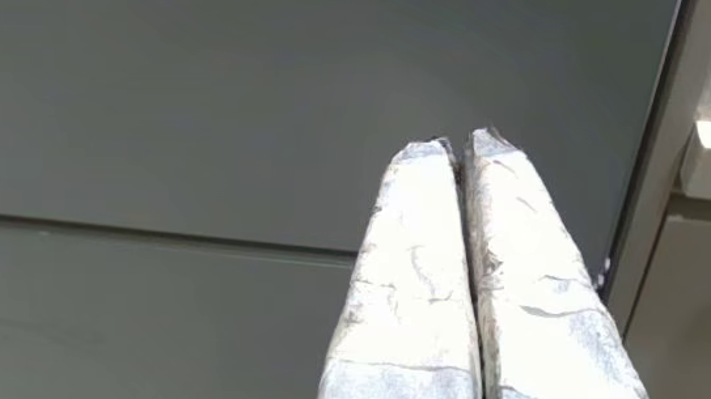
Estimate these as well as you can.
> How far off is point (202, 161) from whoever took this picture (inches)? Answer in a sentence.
It's about 15.8 in away.
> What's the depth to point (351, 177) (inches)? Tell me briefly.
Estimated at 15.7 in.
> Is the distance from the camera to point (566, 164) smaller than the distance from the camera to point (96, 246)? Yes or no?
Yes
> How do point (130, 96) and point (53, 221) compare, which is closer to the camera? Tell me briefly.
Point (130, 96).
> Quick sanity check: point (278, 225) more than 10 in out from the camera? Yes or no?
Yes
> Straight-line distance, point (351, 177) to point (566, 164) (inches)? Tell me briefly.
Just about 3.9 in.
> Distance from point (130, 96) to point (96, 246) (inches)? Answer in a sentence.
They're about 4.1 in apart.
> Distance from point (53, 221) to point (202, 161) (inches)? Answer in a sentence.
That's roughly 3.9 in.
